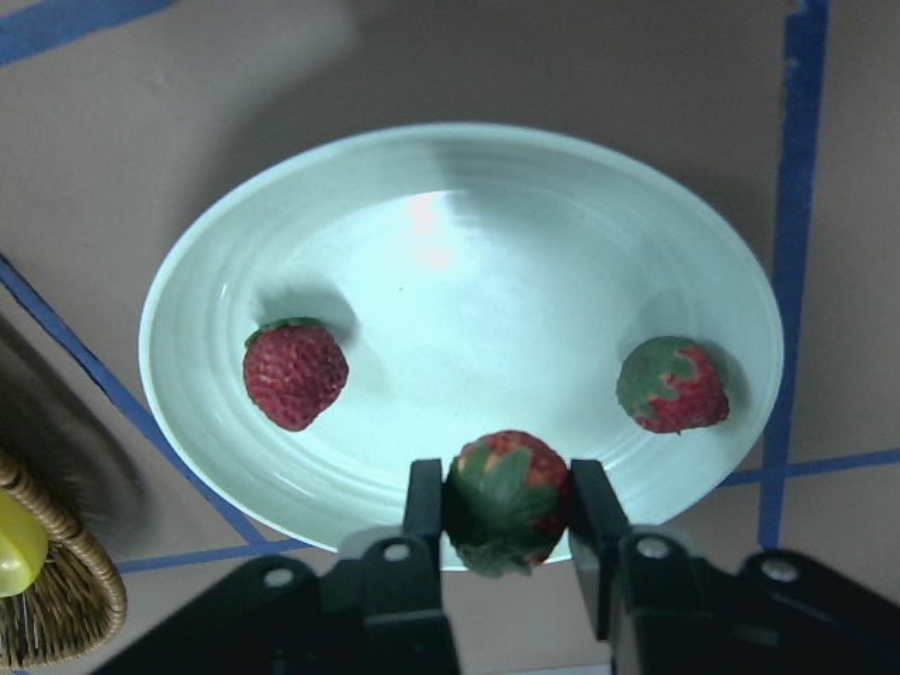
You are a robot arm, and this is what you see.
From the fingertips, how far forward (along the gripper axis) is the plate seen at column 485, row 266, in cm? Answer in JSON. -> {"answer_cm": 4.5}
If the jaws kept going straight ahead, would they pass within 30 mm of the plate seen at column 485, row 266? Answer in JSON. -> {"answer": false}
